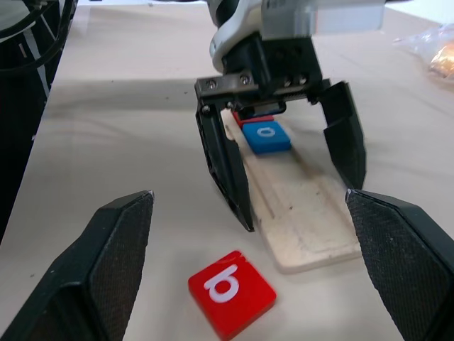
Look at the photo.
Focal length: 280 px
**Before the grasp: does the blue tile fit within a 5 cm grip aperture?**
Yes

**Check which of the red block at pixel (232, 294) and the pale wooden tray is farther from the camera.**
pale wooden tray

